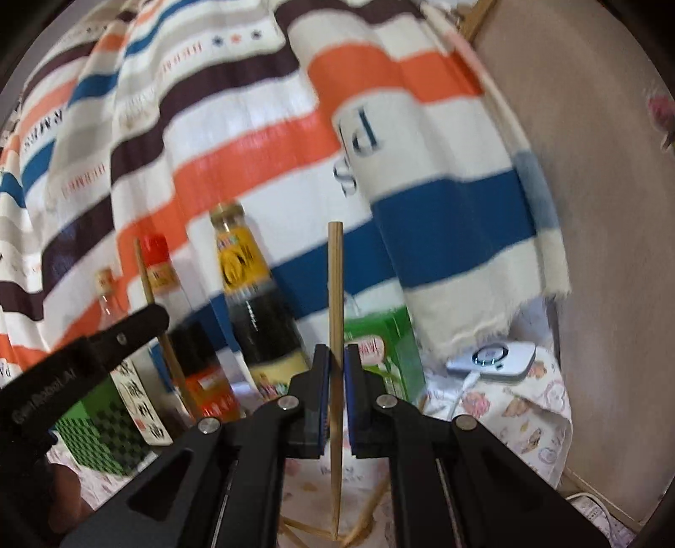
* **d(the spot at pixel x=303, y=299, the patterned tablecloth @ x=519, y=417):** 26.8 cm
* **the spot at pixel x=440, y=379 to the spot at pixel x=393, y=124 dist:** 24.3 cm
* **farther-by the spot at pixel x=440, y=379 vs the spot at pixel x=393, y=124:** 10.0 cm
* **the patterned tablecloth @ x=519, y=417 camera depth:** 19.5 cm
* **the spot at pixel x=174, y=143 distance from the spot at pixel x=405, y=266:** 27.3 cm
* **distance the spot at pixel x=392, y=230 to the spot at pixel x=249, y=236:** 12.7 cm
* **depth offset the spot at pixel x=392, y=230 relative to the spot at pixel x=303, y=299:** -9.4 cm
